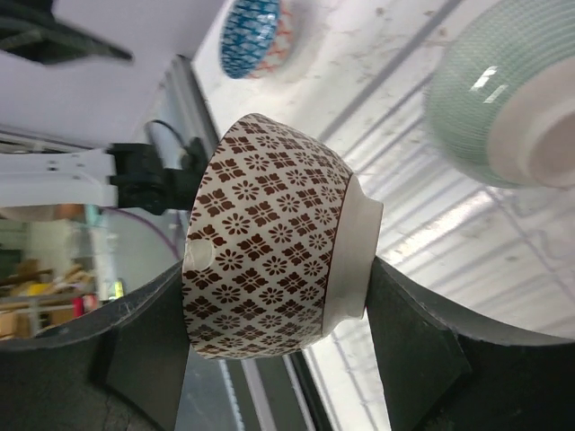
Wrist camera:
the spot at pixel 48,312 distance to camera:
356.0 cm
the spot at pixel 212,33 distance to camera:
60.1 cm
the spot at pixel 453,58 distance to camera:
18.1 cm
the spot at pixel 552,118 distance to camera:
15.2 cm
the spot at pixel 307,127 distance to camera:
42.0 cm
